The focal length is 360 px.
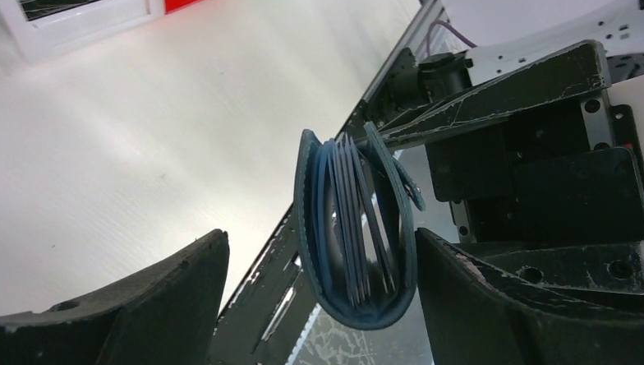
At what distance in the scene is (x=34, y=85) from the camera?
0.928 feet

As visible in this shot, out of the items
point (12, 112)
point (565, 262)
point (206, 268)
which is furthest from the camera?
point (12, 112)

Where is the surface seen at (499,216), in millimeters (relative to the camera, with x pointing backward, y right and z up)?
(-205, 103, -20)

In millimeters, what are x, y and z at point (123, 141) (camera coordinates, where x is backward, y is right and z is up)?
(-326, -183, 37)

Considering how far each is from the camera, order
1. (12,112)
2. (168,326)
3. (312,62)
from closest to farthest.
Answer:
(168,326)
(12,112)
(312,62)

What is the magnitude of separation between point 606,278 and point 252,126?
361mm

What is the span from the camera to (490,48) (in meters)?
0.484

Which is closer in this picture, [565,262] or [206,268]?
[206,268]

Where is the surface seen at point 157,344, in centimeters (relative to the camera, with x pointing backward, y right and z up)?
(-8.1, -3.8, -3.7)

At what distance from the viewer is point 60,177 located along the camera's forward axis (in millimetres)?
292

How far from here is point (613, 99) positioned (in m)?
0.159

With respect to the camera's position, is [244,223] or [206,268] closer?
[206,268]

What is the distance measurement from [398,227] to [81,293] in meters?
0.301

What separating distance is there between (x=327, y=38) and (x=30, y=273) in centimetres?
44.2

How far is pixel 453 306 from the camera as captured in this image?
0.315 feet

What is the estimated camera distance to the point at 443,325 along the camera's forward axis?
0.342 ft

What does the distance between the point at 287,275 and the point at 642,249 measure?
0.366 meters

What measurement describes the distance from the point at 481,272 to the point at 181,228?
32.6 centimetres

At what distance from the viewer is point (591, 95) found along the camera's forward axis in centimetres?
15.8

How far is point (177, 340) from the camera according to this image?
92 mm

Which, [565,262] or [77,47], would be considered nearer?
[565,262]

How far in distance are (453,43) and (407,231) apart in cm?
81.7

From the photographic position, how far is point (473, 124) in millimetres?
166
